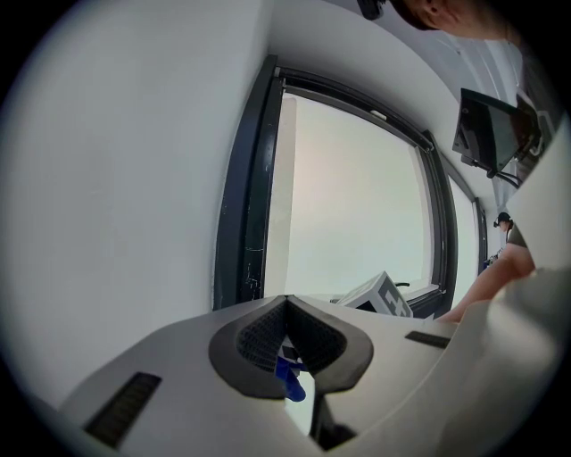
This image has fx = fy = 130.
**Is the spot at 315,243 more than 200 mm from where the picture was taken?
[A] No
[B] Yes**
B

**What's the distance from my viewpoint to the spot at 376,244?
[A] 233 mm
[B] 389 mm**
B

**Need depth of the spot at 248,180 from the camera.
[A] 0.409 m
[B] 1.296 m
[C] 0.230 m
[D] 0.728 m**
C

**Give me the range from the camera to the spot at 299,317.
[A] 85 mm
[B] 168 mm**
A

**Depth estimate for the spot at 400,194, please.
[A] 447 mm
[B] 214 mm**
A

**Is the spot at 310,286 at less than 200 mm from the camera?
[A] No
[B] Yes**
A

